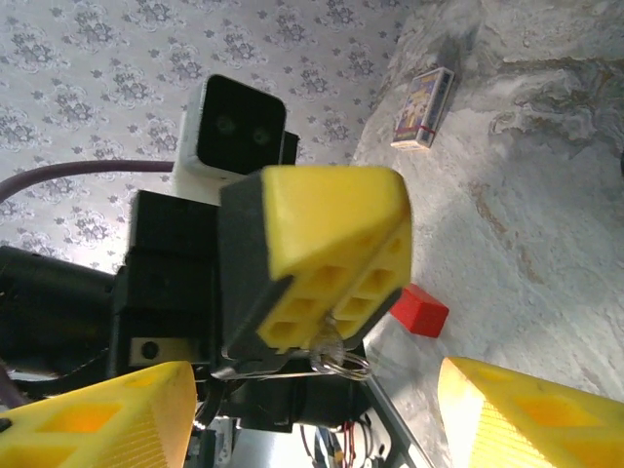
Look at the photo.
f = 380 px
The small red block seen at (419,309) lies at roughly 32.0 cm from the camera.
The small printed card box seen at (422,107) lies at roughly 43.0 cm from the camera.
Point (363,67) lies at roughly 64.2 cm from the camera.
Point (48,214) lies at roughly 57.9 cm from the camera.
